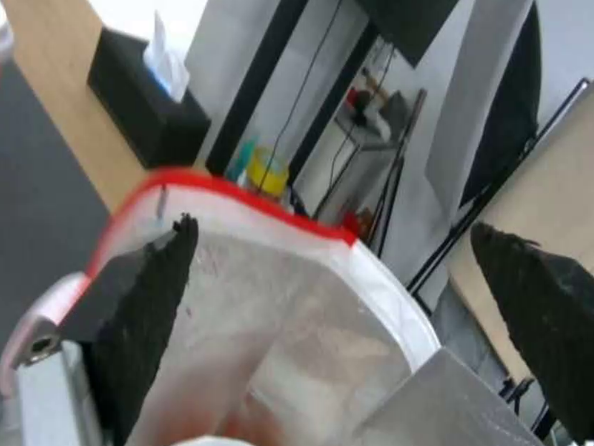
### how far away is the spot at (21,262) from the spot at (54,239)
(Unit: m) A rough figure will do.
0.05 meters

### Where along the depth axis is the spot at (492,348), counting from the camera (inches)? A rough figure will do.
33 inches

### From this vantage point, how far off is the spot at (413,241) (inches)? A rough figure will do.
106 inches

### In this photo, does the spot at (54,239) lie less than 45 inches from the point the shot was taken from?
yep

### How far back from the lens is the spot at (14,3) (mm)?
723 millimeters

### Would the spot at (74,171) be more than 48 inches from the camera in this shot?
nope

